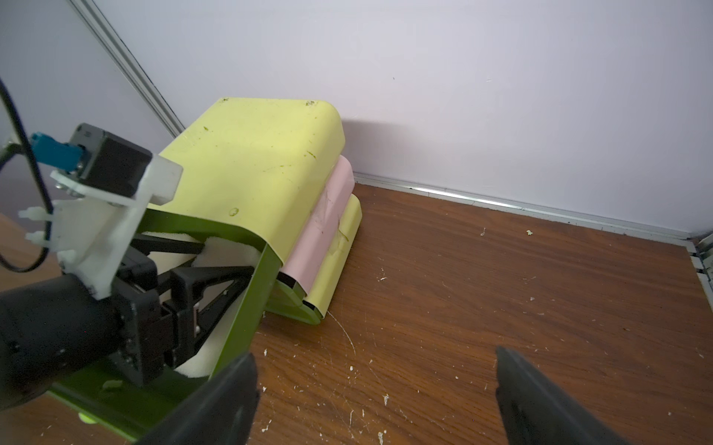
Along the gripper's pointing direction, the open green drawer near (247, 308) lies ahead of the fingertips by 10.4 cm.
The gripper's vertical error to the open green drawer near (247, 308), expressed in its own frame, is 7.5 cm down.
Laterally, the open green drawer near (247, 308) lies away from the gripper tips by 10.8 cm left.
